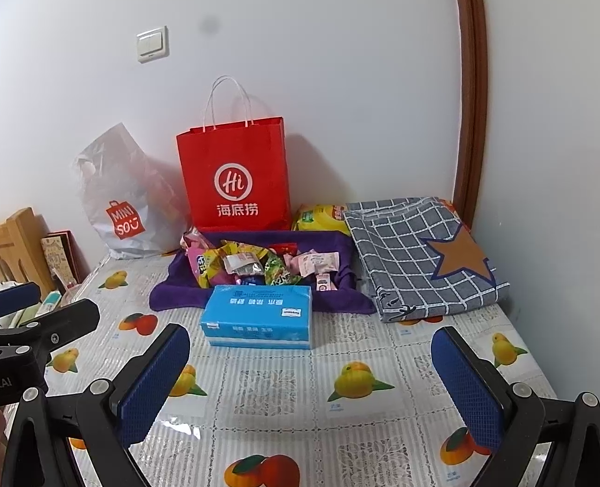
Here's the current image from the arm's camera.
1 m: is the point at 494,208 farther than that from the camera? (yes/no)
no

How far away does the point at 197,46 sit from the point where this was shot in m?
0.534

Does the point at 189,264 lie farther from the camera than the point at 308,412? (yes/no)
yes

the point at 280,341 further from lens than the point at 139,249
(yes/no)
no

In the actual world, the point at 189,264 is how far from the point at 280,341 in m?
0.284

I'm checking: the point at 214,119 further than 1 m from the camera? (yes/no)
no

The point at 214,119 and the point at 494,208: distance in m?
0.719

